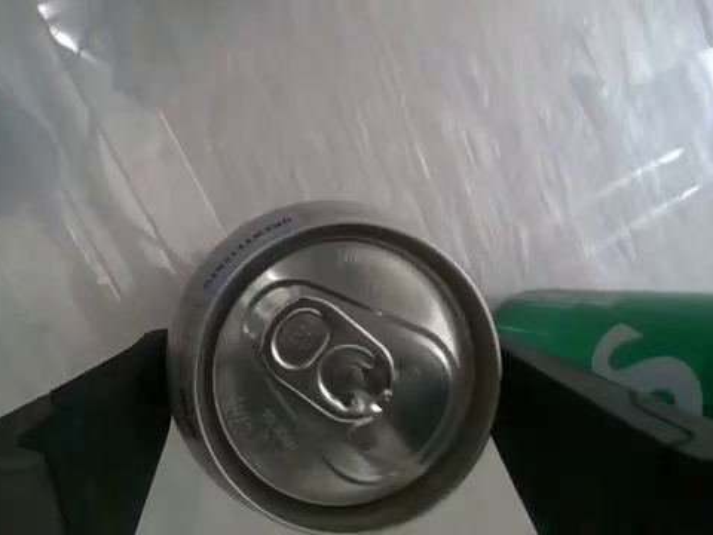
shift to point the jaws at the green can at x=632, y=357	0.086m right and 0.014m down
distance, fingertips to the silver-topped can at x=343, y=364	0.022m
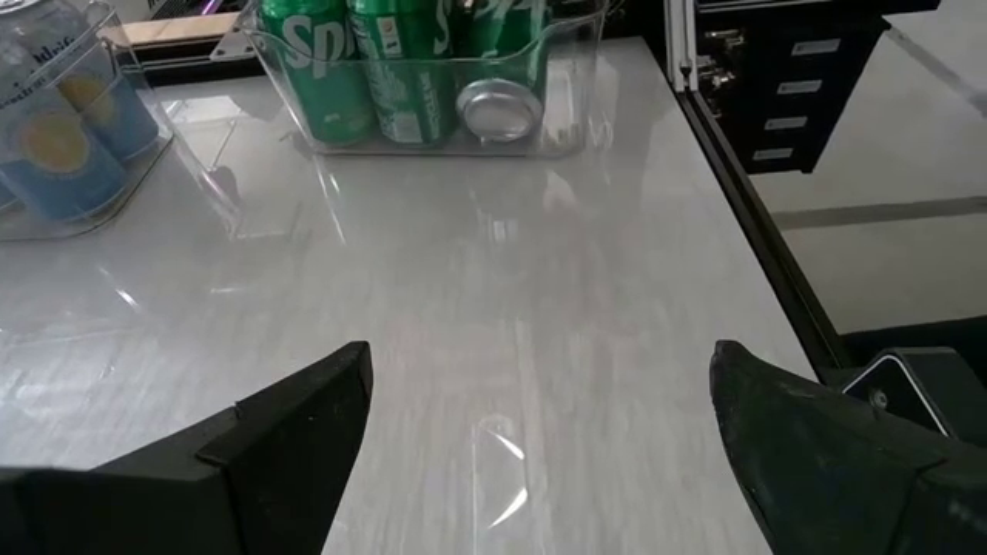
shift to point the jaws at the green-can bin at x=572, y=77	0.044m right and 0.072m up
